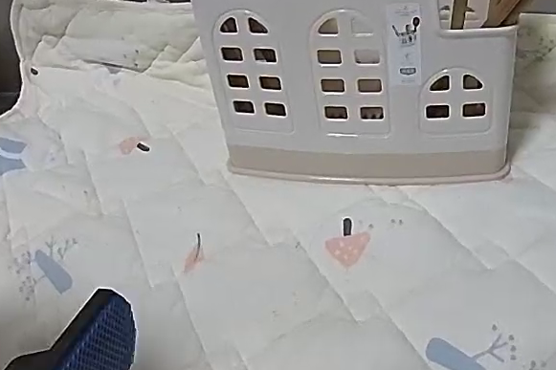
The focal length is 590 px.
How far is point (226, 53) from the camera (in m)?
0.35
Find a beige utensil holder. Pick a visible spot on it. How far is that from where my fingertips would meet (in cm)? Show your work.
Where the fingertips would meet: at (371, 291), depth ≈ 12.9 cm
Beige utensil holder: at (339, 72), depth ≈ 34.0 cm
Forward = object depth − fingertip depth = 34.0 − 12.9 = 21.1 cm
Right of the fingertips ≈ -1.7 cm
Down from the fingertips ≈ -7.0 cm
Total distance = √(forward² + right² + down²) = √(21.1² + (-1.7)² + (-7.0)²) = 22.3 cm
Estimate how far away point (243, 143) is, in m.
0.39
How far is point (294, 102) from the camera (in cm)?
35.8
